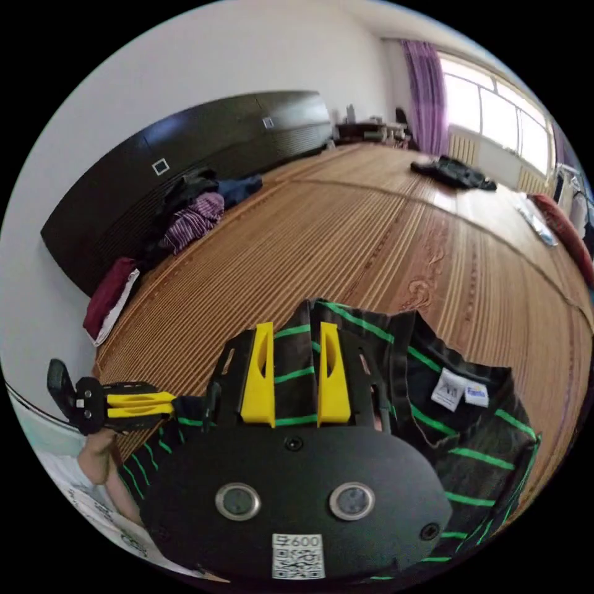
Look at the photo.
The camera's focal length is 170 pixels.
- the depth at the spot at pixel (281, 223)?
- ~55.8 centimetres
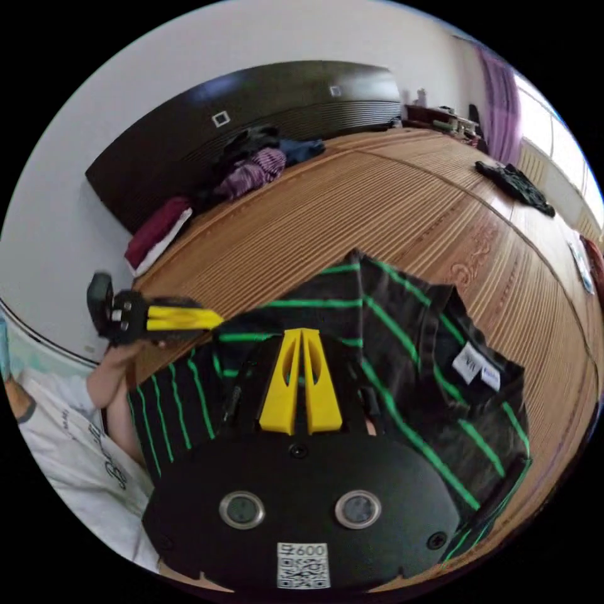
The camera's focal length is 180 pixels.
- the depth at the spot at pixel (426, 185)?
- ~43.6 centimetres
